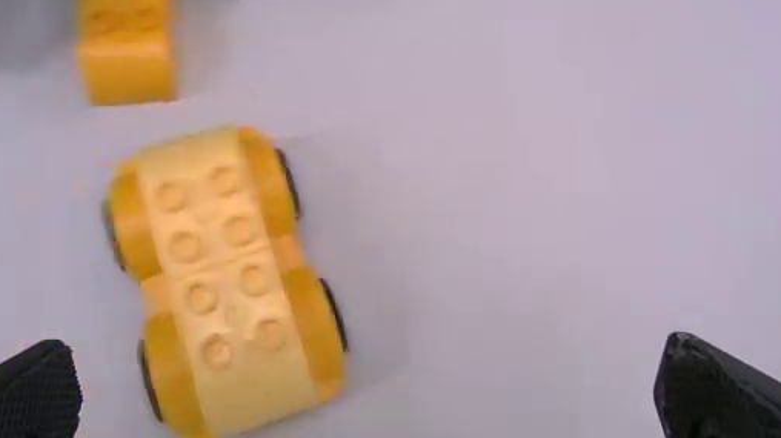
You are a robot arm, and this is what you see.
Seen from the camera, of the yellow car and the block at (125, 49) the further one is the block.
The breadth of the yellow car is about 51 mm.
The true length of the yellow car, not its pixel size, is 89 mm.
